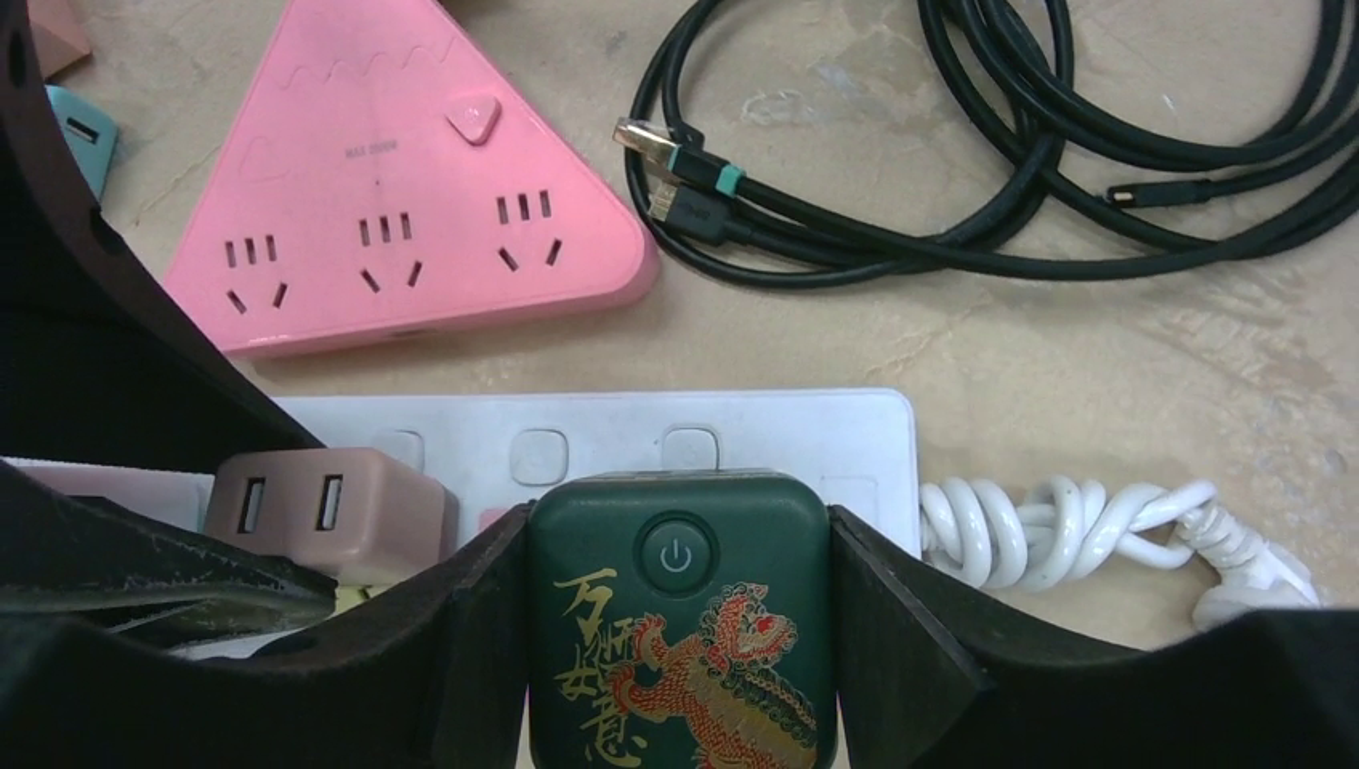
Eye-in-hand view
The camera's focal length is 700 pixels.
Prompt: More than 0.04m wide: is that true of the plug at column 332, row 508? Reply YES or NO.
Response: NO

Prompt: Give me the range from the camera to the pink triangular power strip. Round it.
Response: around 0.20m

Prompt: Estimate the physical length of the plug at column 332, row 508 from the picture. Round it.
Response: around 0.05m

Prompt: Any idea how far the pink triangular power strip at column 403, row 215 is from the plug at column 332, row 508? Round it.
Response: around 0.09m

